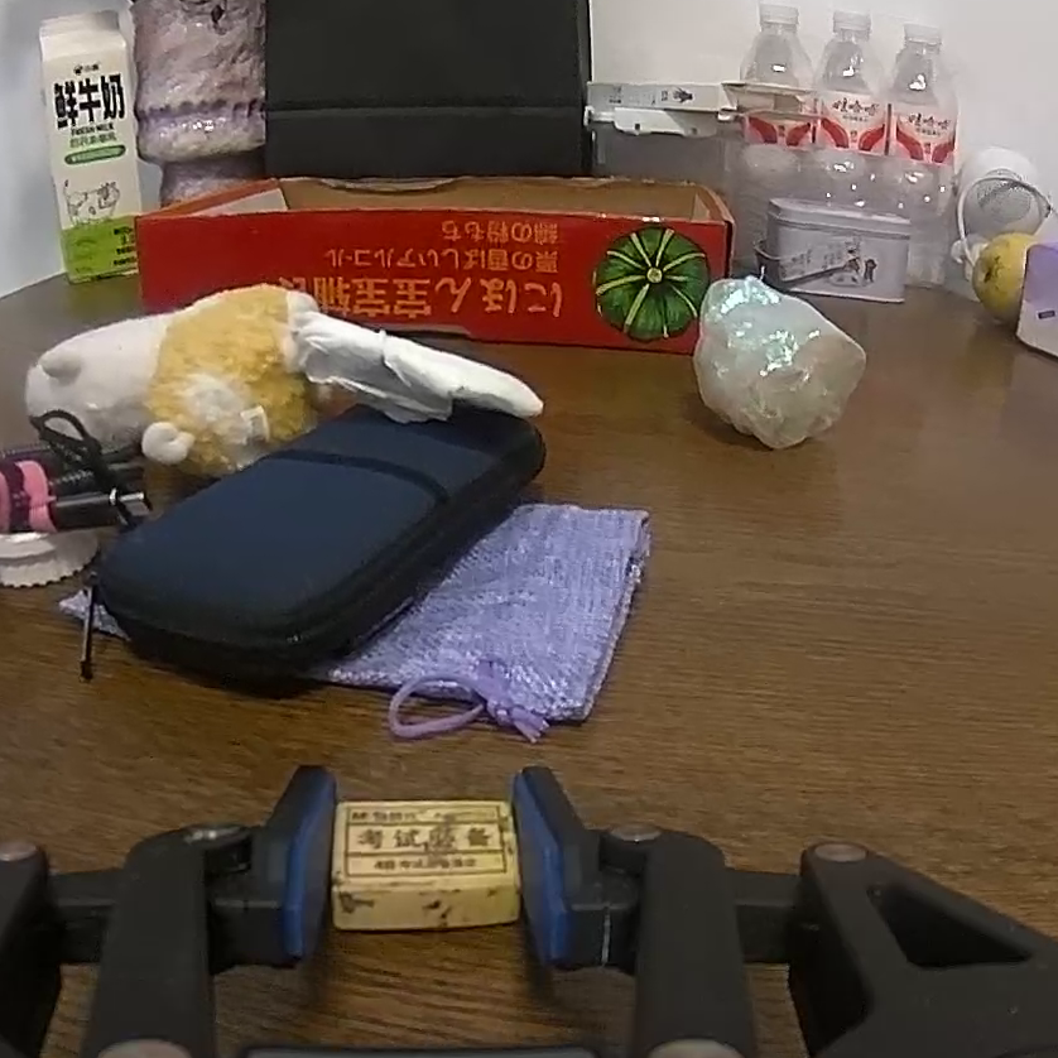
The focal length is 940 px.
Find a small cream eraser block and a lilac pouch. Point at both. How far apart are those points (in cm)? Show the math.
Small cream eraser block: at (426, 865), depth ≈ 13.4 cm
Lilac pouch: at (511, 619), depth ≈ 22.0 cm
Gap in the image plane ≈ 3.8 cm
Depth gap = 22.0 - 13.4 = 8.6 cm
Straight-line distance = √(gap in the image plane² + depth gap²) = √(3.8² + 8.6²) = 9.4 cm
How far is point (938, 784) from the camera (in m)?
0.175
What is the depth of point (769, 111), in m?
0.573
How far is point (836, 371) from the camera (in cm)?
32.1
